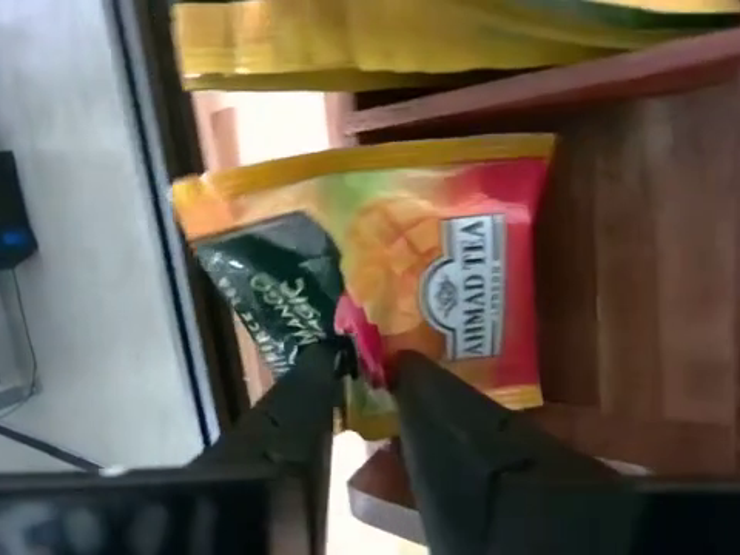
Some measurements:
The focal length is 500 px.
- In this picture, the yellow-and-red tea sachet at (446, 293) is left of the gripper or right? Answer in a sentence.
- To reach the yellow-and-red tea sachet at (446, 293), the hand has to go right.
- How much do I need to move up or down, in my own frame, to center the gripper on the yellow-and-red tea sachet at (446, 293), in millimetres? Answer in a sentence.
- In the gripper's frame, the yellow-and-red tea sachet at (446, 293) sits relative to its pointing line, up or down, at 14 millimetres up.
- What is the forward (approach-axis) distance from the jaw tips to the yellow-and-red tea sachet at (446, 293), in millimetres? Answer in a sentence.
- Looking down the gripper's axis, the fingertips are behind the yellow-and-red tea sachet at (446, 293) by 9 millimetres.
